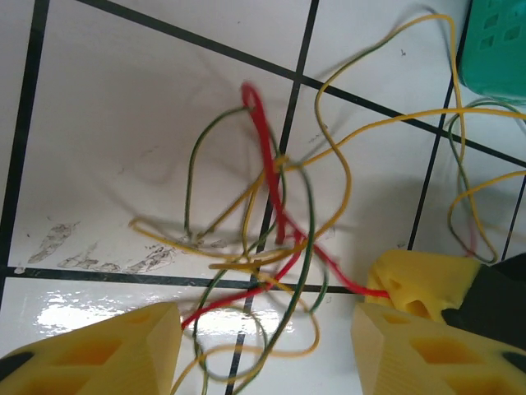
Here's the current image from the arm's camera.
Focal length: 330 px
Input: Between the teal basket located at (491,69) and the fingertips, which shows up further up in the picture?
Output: the teal basket located at (491,69)
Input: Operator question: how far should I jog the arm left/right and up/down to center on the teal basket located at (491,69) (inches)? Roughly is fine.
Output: right by 5 inches, then up by 2 inches
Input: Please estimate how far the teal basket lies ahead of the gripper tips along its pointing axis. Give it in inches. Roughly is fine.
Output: around 4 inches
